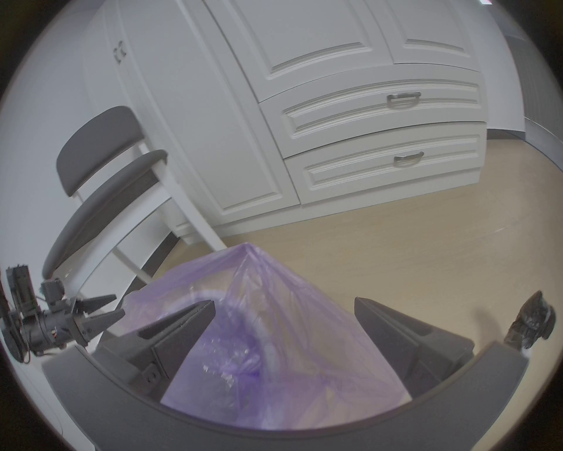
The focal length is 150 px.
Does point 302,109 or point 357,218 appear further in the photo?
point 357,218

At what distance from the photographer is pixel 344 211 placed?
55.8cm

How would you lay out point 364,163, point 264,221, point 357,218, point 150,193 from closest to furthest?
point 150,193 → point 364,163 → point 357,218 → point 264,221

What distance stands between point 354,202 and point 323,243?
7.70 inches

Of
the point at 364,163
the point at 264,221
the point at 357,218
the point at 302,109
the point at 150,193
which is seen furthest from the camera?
the point at 264,221

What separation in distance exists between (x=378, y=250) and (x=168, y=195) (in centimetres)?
52.2

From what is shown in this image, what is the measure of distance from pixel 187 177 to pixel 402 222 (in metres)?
0.814

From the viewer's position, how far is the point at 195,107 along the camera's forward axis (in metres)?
0.371

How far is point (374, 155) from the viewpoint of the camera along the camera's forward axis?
398mm

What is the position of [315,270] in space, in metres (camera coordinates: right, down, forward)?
(0.097, 0.126, 0.420)

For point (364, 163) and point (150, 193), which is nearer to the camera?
point (150, 193)

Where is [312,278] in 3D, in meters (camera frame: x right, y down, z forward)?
(0.086, 0.144, 0.405)

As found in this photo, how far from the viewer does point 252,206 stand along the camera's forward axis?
1.980 feet

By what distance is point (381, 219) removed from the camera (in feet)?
1.491

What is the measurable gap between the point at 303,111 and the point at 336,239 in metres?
0.396

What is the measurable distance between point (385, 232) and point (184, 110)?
760 millimetres

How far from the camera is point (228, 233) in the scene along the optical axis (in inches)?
29.45

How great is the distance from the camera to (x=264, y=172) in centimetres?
50.1

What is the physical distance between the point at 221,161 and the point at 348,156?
0.425 meters

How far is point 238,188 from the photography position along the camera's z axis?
22.07 inches

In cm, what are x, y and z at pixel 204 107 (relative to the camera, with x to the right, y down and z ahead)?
(-24.1, -37.2, 37.3)

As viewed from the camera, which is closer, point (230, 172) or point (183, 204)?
point (183, 204)

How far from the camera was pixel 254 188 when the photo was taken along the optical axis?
1.794 feet
